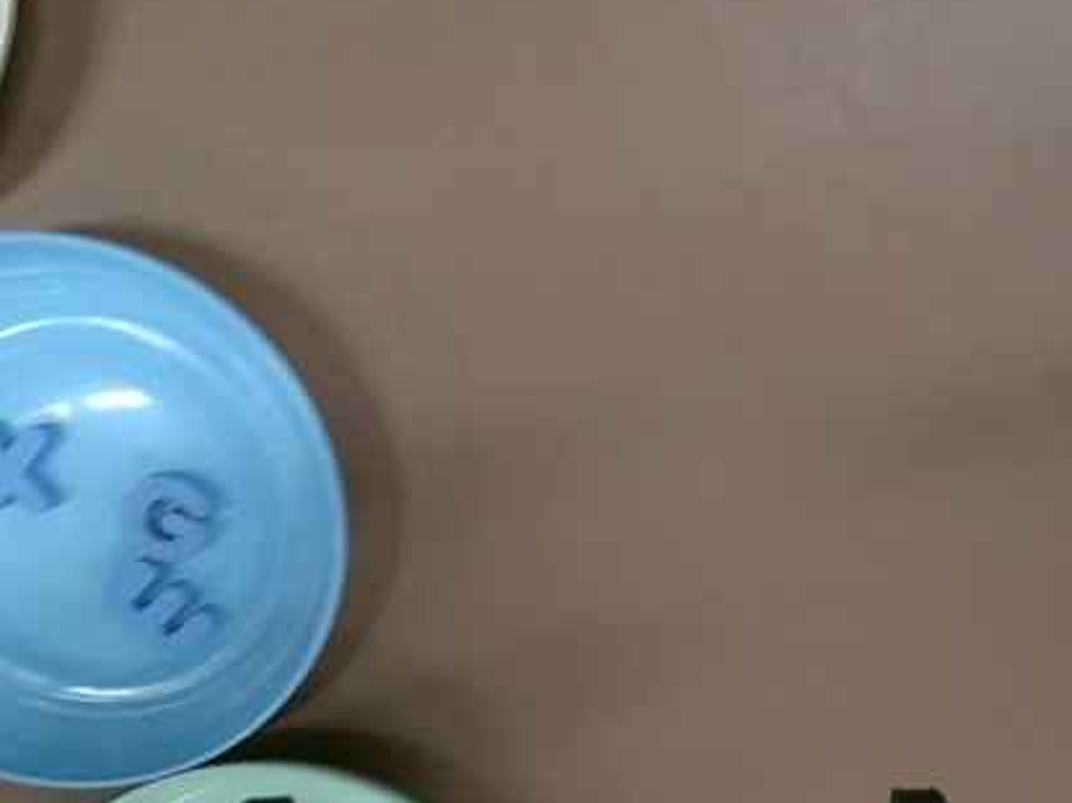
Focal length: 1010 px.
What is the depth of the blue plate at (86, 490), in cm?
36.2
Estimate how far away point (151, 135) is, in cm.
34.3
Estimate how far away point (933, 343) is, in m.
0.368
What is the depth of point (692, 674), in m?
0.390
